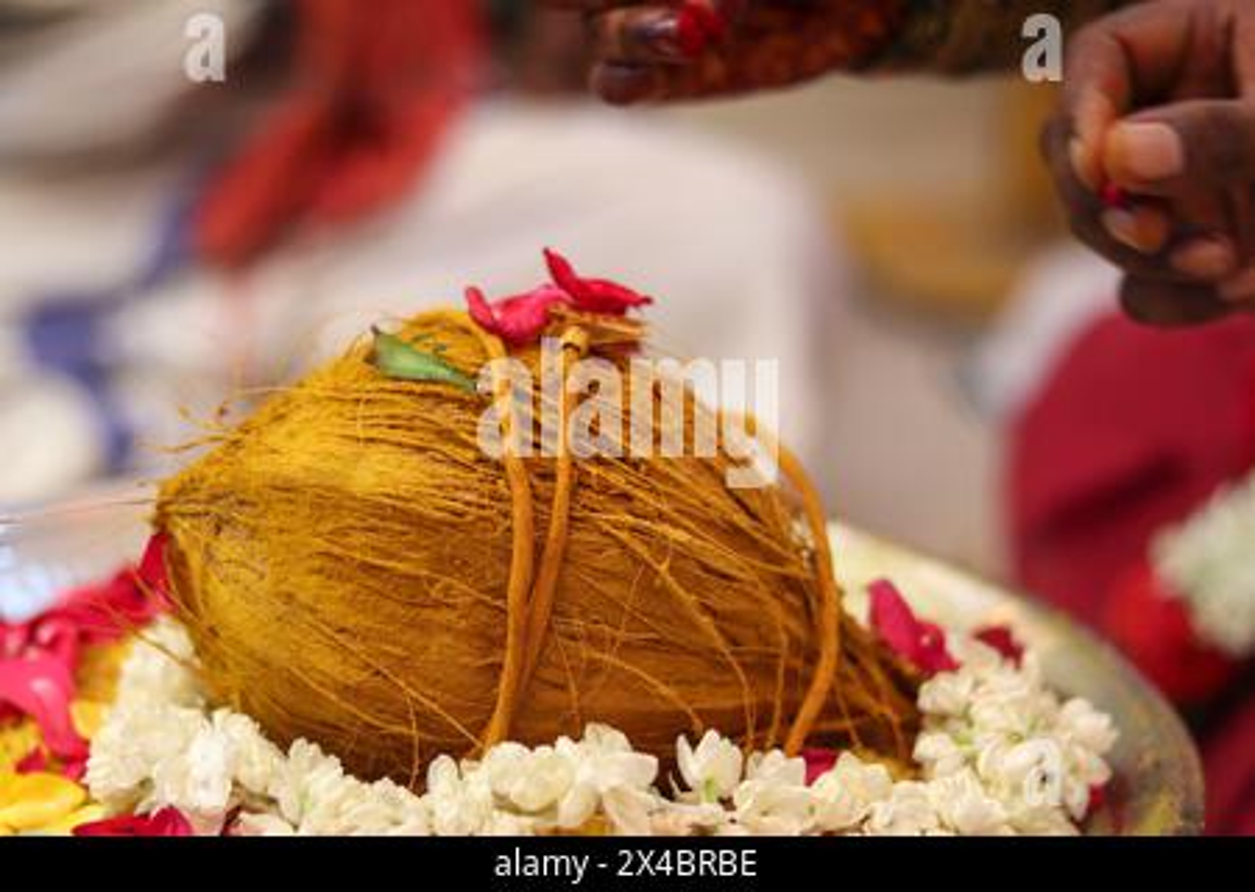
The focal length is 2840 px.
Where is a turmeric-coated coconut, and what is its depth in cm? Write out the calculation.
Pixel: (508, 575)
Edge pixels: (157, 514), (904, 670)
Size in the image = sqrt((904 - 157)^2 + (670 - 514)^2) = 763 px
Physical size: about 16.3 cm
Distance = focal length * physical size / size in the image = 2840 * 16.3 / 763 = 60.7 cm
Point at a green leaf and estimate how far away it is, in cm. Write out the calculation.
Pixel: (416, 363)
Edge pixels: (375, 347), (475, 388)
Size in the image = sqrt((475 - 375)^2 + (388 - 347)^2) = 108 px
Physical size: about 2.3 cm
Distance = focal length * physical size / size in the image = 2840 * 2.3 / 108 = 60.5 cm
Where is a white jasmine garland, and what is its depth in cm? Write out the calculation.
Pixel: (606, 779)
Edge pixels: (87, 770), (1108, 770)
Size in the image = 1108 - 87 = 1021 px
Physical size: about 21.8 cm
Distance = focal length * physical size / size in the image = 2840 * 21.8 / 1021 = 60.6 cm
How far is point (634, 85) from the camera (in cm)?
67.8
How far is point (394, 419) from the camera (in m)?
0.607
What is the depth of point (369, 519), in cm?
59.8
